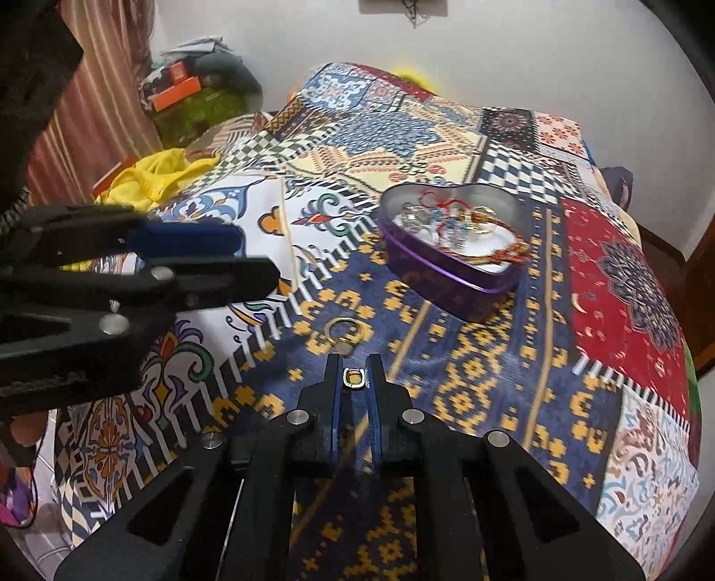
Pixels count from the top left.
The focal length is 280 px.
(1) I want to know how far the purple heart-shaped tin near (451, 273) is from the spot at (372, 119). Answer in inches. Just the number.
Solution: 10.7
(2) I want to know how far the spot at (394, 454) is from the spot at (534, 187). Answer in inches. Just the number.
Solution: 11.0
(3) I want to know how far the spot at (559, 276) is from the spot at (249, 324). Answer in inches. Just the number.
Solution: 7.6
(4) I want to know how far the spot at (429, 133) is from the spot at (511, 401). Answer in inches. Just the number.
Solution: 10.9
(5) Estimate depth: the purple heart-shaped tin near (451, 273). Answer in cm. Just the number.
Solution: 12.7
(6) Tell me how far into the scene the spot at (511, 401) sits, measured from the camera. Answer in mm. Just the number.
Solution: 102
